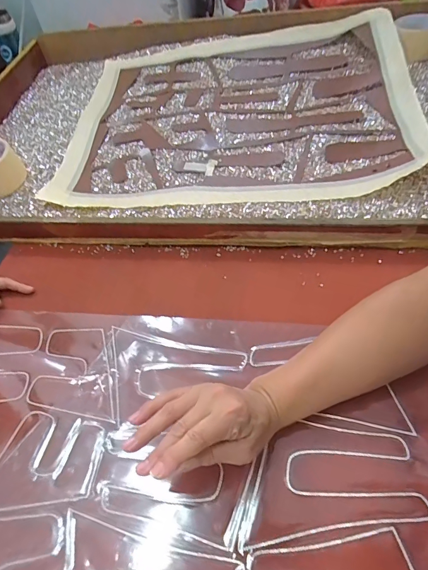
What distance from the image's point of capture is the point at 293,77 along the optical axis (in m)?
0.78

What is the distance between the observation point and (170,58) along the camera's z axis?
85.4 cm

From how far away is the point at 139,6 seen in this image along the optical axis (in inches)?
42.73

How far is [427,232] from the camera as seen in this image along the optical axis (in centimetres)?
46.9

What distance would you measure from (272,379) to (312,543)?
0.14 meters

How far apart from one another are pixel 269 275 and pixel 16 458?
357 mm

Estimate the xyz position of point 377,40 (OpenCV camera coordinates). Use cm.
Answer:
(30.3, -45.2, 72.4)

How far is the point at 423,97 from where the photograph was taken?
655mm

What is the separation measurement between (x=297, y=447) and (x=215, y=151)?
1.596 ft

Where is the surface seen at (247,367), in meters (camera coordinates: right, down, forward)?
(0.037, 0.092, 0.411)

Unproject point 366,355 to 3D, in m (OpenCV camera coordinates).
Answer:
(0.141, 0.066, 0.344)

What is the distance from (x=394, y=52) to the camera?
702mm

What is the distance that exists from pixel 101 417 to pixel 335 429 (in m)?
0.24

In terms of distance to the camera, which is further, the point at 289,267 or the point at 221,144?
the point at 221,144

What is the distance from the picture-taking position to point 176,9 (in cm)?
105.6

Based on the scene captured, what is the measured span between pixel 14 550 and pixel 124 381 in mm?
177

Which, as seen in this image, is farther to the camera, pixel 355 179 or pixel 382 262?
pixel 355 179

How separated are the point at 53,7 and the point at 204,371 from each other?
125.5 cm

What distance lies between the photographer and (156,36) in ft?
2.85

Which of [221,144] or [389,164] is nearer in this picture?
[389,164]

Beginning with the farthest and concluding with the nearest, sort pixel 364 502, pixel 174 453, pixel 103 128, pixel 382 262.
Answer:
pixel 103 128
pixel 382 262
pixel 364 502
pixel 174 453

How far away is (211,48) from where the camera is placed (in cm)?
83.5

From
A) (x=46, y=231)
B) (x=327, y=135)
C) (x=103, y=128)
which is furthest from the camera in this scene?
(x=103, y=128)
